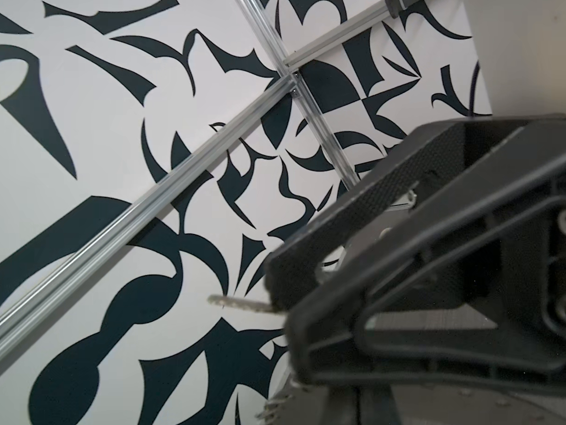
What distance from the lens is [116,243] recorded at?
0.523 metres

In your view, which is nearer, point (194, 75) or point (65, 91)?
point (65, 91)

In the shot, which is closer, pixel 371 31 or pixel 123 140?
pixel 123 140

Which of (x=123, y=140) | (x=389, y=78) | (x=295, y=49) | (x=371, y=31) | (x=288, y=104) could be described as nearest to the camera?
(x=123, y=140)

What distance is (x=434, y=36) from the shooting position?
1.801ft

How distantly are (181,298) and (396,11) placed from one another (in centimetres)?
62.3

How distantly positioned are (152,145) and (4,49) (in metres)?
0.189

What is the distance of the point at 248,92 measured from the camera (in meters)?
0.707

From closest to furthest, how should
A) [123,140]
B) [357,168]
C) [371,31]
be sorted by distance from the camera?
[123,140] → [371,31] → [357,168]

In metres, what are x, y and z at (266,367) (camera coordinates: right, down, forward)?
(-0.023, 0.294, 0.685)

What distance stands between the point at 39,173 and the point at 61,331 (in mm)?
195

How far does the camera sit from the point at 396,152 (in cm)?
10.0

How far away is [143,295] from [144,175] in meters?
0.177

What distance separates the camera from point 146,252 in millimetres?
565

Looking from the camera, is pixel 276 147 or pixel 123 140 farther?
pixel 276 147

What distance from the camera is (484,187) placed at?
0.214 feet

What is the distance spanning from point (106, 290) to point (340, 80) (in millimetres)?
595

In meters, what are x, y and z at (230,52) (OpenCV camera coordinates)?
(-0.105, -0.321, 0.681)

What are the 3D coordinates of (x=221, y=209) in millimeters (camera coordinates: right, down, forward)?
(-111, -9, 654)

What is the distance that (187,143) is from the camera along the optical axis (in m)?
0.613

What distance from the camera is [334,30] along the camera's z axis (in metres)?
0.642

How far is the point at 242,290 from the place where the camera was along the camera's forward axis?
67.1cm

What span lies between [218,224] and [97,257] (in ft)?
0.637
